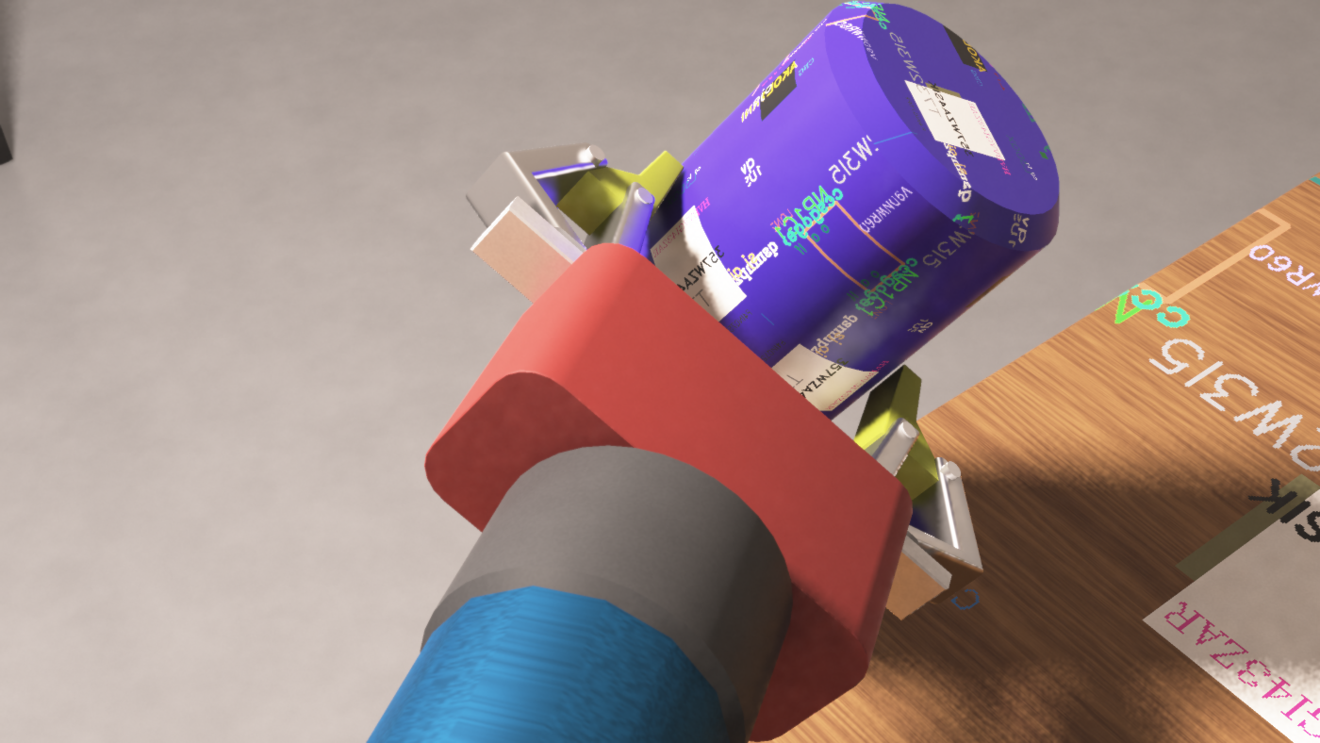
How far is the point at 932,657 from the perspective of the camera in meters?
0.491

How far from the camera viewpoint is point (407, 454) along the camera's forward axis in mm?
1394

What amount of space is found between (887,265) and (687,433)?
7.8 centimetres

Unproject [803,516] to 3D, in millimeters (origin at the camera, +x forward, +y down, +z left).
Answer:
(350, 29, -29)

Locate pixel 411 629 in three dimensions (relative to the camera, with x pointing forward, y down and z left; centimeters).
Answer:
(126.6, 18.9, 18.2)

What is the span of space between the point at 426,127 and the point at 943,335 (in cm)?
57.4

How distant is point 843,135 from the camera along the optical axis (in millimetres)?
384

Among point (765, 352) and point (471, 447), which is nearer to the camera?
point (471, 447)

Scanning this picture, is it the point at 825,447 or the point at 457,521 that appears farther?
the point at 457,521

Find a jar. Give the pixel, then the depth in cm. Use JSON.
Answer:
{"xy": [859, 201], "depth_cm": 38.6}

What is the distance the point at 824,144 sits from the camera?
0.388 meters

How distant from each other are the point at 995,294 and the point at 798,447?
117.6 cm

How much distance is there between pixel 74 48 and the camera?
184.6 cm

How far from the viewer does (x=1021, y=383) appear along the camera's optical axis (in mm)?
569

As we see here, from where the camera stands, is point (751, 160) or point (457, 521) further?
point (457, 521)

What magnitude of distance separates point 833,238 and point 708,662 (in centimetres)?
12.9

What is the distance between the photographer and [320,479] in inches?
54.25

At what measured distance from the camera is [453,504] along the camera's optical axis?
1.151ft
